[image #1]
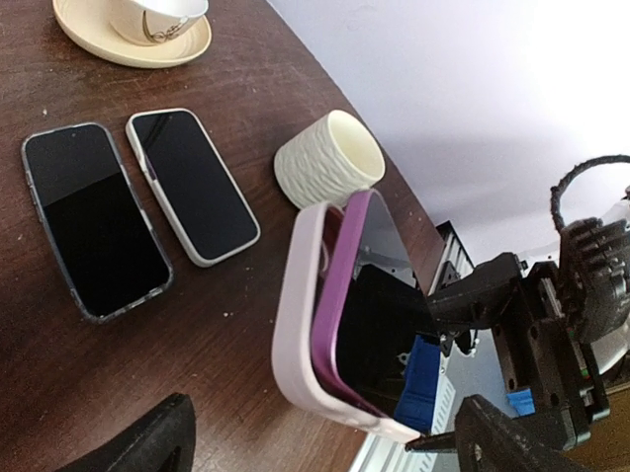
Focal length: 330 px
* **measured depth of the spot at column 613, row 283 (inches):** 3.0
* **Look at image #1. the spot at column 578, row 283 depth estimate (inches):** 3.9
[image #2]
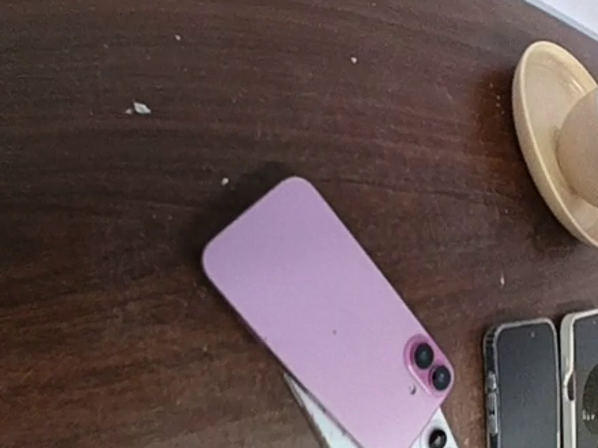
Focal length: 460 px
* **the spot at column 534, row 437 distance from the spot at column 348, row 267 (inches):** 7.6
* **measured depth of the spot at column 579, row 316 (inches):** 12.3
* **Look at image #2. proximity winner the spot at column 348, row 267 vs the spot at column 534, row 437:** spot at column 348, row 267
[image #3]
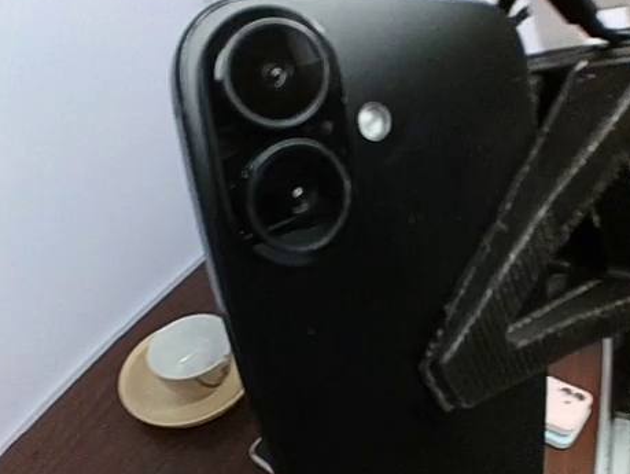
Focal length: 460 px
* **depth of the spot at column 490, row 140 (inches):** 3.2
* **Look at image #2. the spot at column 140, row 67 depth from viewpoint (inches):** 8.4
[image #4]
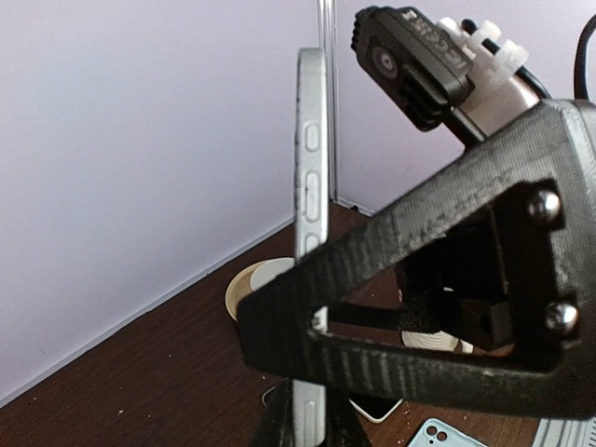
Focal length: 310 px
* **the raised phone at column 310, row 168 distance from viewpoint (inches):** 2.8
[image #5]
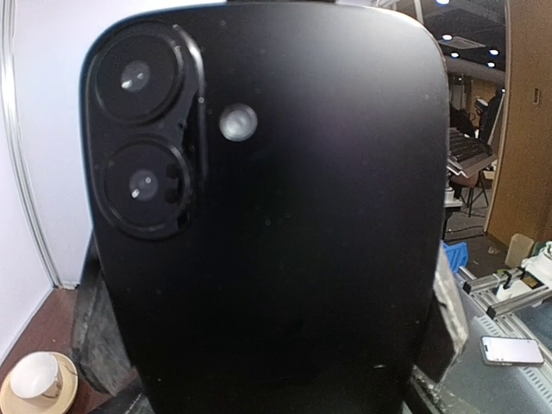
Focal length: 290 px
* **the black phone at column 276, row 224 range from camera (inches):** 1.8
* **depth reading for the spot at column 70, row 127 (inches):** 23.6
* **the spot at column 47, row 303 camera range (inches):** 24.8
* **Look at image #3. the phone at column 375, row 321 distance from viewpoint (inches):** 3.0
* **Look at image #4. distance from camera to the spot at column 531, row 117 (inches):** 1.7
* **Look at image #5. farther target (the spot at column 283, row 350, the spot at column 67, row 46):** spot at column 67, row 46
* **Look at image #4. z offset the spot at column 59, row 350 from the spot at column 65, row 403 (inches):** 3.1
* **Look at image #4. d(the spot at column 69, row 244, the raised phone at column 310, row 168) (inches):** 22.5
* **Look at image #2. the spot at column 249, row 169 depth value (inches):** 9.0
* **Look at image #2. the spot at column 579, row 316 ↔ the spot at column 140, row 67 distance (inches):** 13.8
